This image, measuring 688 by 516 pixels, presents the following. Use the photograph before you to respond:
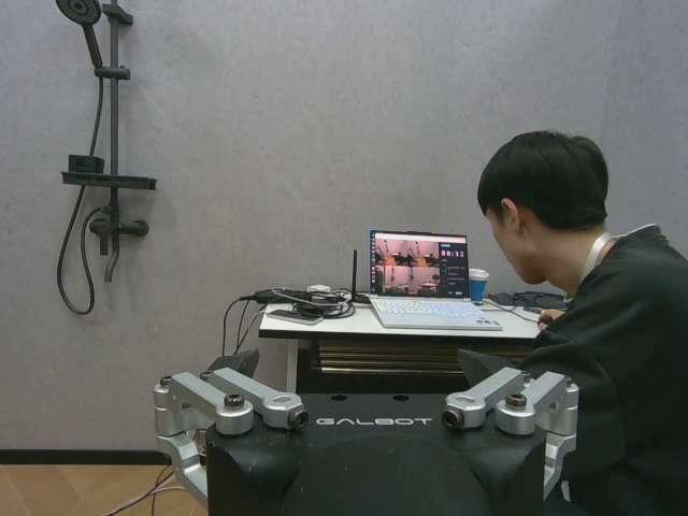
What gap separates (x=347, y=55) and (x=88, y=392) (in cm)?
161.3

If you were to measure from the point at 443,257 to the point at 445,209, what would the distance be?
0.262 metres

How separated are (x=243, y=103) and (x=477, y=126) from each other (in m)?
0.882

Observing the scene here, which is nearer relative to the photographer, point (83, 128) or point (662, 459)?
point (662, 459)

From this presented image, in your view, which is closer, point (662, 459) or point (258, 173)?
point (662, 459)

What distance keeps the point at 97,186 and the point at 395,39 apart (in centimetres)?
117.2

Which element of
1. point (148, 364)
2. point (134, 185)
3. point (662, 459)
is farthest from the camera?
point (148, 364)

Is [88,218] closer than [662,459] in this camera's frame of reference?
No

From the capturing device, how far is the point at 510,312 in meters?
1.452

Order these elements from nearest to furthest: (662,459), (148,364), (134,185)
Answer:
(662,459), (134,185), (148,364)

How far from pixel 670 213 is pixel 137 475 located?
2.091 m

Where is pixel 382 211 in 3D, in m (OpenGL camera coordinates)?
(0.165, 0.189, -1.616)

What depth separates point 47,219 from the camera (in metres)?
1.516

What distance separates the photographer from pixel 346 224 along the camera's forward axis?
1612 millimetres

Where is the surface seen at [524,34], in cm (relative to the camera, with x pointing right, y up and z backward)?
(69.5, 84.9, -157.0)

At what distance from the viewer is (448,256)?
1466 mm

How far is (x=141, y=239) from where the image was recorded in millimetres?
1556

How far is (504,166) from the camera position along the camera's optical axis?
699mm

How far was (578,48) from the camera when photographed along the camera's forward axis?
5.228 feet

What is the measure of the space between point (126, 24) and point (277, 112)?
0.591 m

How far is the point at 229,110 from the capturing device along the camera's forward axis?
4.987 ft

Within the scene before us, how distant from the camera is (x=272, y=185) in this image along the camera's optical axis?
1.569 m

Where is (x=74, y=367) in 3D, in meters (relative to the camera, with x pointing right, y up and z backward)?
(-1.012, -0.409, -1.596)
